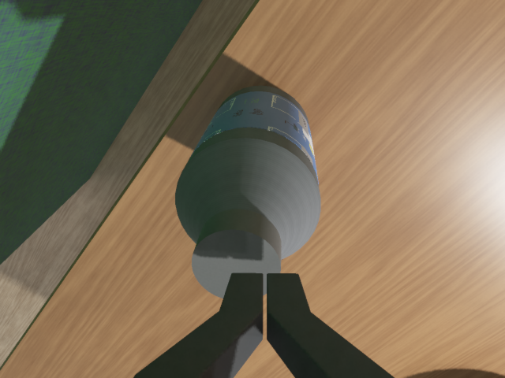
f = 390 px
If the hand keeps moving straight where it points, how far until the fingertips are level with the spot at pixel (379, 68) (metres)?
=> The spot at pixel (379, 68) is 0.140m ahead.
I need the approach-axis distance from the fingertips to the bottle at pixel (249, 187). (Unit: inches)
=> Looks like 1.3in.
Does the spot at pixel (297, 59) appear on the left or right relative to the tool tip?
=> right
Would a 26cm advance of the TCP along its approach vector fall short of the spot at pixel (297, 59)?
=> No.
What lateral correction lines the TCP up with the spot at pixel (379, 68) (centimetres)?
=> Around 6.5cm right.
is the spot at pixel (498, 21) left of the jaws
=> No.
